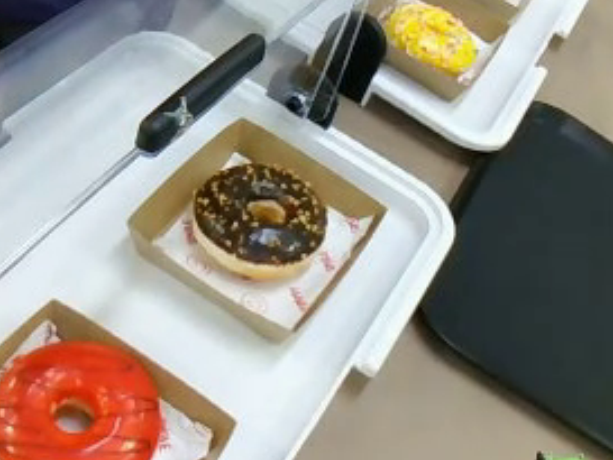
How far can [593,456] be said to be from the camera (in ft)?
1.773

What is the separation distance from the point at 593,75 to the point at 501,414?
49.0 cm

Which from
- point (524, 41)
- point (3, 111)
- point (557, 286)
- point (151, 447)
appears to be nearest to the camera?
point (3, 111)

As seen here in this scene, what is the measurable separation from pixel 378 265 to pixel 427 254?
0.121 feet

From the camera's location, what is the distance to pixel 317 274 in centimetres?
55.3

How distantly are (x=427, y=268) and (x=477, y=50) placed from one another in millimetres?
320

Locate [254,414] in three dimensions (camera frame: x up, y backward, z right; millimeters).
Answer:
(-110, -476, -30)

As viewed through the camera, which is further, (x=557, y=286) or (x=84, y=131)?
(x=557, y=286)

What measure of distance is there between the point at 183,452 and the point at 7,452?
100 millimetres

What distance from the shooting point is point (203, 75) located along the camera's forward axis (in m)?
0.348

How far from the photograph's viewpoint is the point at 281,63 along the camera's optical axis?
0.593 metres

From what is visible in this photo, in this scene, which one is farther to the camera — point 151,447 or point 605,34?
point 605,34

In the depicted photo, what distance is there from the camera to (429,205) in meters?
0.617

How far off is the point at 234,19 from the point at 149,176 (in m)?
0.156

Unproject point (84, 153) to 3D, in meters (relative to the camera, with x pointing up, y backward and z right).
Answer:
(0.035, -0.363, -0.102)

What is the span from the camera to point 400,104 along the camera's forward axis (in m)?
0.692

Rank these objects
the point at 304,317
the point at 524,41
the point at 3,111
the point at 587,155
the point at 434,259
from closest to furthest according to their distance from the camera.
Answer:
the point at 3,111
the point at 304,317
the point at 434,259
the point at 587,155
the point at 524,41

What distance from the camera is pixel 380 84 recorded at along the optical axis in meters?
0.698

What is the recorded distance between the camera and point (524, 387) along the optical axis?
0.554 meters

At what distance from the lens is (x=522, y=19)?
2.927ft

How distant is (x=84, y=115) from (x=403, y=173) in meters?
0.308

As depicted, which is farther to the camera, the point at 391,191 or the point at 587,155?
the point at 587,155

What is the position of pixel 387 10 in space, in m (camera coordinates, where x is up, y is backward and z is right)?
(0.220, -0.793, 0.082)
